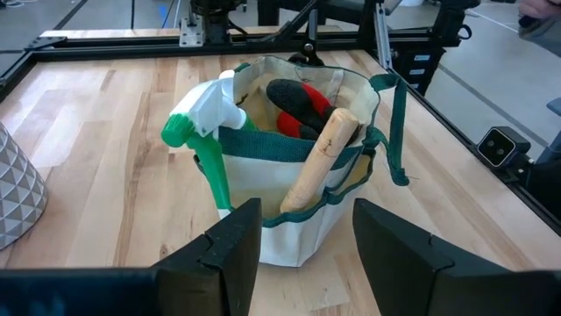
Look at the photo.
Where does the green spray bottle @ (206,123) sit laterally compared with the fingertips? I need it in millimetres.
56 millimetres to the left

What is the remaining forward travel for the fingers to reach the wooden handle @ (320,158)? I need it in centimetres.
approx. 7.5 centimetres

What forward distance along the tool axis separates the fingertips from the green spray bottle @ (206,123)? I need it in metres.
approx. 0.069 metres

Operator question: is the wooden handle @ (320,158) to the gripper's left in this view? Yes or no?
no

